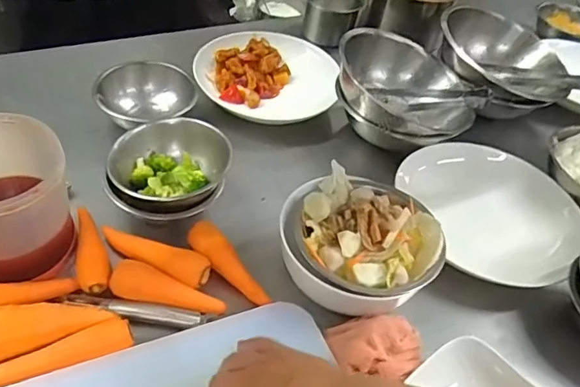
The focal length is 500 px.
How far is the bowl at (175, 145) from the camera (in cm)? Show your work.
Edges: (105, 163), (230, 163)
Actual size ≈ 16.2 cm
Size in pixels = 230 − 105 = 125 px
Distance = focal length × actual size ÷ size in pixels = 500 × 16.2 ÷ 125 = 64.8 cm
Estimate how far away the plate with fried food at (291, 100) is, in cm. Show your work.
Edges: (191, 68), (335, 82)
Actual size ≈ 25.2 cm
Size in pixels = √((335 − 191)² + (82 − 68)²) = 145 px
Distance = focal length × actual size ÷ size in pixels = 500 × 25.2 ÷ 145 = 86.9 cm
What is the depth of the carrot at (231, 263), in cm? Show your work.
Edges: (192, 225), (270, 303)
Actual size ≈ 13.1 cm
Size in pixels = √((270 − 192)² + (303 − 225)²) = 110 px
Distance = focal length × actual size ÷ size in pixels = 500 × 13.1 ÷ 110 = 59.5 cm
